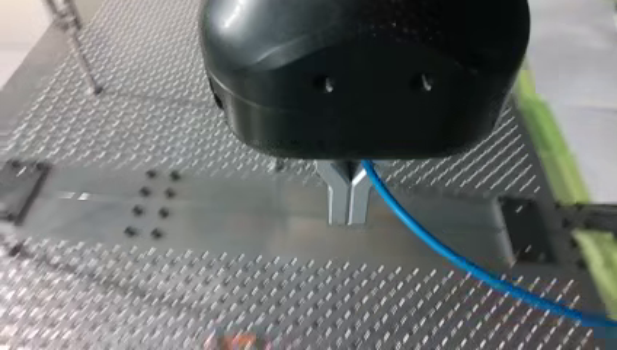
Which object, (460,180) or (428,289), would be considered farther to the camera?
(460,180)

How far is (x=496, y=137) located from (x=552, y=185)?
0.337 feet

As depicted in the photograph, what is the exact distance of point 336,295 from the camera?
48.2 cm

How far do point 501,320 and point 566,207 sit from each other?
208 millimetres

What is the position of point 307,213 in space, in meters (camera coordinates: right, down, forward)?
(-0.007, 0.031, 0.549)

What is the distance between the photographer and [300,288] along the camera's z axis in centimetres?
48.6

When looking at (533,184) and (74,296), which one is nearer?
(74,296)

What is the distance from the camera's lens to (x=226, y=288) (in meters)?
0.479

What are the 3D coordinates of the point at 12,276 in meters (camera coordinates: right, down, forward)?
(-0.320, 0.093, 0.470)

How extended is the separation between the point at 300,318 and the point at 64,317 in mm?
237

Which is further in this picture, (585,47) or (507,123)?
(585,47)

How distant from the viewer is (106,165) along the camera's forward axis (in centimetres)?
57.5

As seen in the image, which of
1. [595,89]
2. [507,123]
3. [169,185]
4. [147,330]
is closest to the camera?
[147,330]

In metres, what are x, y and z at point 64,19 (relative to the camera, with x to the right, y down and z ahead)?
(-0.316, -0.215, 0.563)

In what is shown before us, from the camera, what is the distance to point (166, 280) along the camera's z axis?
18.84 inches

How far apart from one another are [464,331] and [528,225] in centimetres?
18.1

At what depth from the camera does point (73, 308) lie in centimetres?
45.2

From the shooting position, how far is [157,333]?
442mm

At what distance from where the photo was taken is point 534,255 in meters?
0.532

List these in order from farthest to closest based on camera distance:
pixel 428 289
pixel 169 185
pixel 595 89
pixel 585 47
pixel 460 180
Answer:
pixel 585 47
pixel 595 89
pixel 460 180
pixel 169 185
pixel 428 289

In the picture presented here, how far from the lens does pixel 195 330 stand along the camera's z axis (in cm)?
44.6

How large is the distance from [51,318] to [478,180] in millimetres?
531

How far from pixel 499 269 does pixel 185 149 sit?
0.427 m
